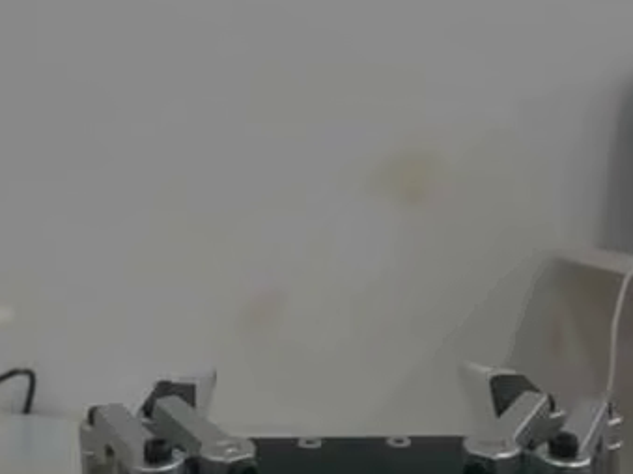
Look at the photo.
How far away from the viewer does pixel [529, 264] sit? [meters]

0.807

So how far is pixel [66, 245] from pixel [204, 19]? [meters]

0.304

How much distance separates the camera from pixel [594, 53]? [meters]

0.802

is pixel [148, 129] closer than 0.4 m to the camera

No.

